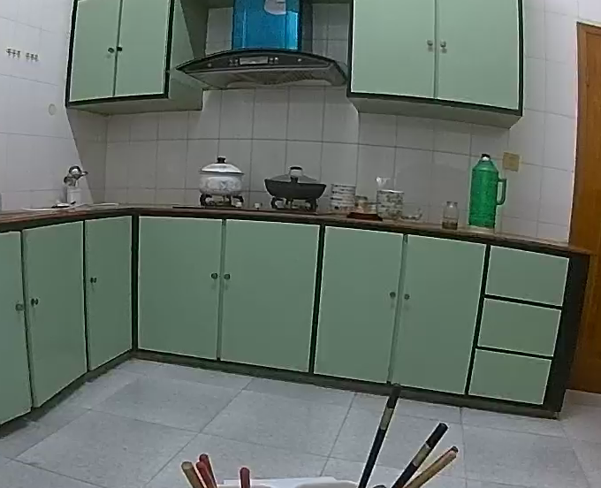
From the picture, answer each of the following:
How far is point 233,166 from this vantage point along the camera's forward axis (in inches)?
107.43

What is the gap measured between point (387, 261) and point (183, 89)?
139.8cm

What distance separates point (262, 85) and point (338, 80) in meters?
0.428

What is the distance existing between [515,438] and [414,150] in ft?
4.946

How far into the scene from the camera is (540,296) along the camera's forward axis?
2151mm

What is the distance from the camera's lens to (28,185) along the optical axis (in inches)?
98.64

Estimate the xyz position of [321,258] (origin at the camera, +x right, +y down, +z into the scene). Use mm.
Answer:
(90, 62, 2379)

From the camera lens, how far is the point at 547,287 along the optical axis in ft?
7.031

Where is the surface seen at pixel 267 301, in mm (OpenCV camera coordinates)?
(-150, 258, 2458)

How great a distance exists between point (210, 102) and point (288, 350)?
148.4 centimetres

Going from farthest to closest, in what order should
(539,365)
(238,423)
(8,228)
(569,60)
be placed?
(569,60), (539,365), (238,423), (8,228)

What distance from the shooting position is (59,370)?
1.970 m

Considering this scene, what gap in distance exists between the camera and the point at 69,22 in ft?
8.829

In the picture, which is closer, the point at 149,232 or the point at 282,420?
the point at 282,420

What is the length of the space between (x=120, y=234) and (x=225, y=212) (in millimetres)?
505

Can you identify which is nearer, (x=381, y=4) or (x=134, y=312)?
(x=381, y=4)

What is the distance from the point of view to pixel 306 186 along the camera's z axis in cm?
257.5

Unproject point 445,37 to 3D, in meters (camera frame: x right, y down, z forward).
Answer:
(0.646, -0.945, 2.260)

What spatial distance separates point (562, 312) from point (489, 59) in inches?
44.62

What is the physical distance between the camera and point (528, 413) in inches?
86.84

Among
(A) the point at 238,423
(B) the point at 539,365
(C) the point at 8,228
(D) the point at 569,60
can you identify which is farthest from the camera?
(D) the point at 569,60

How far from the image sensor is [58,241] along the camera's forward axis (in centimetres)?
196.6

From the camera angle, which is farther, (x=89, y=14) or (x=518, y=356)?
(x=89, y=14)
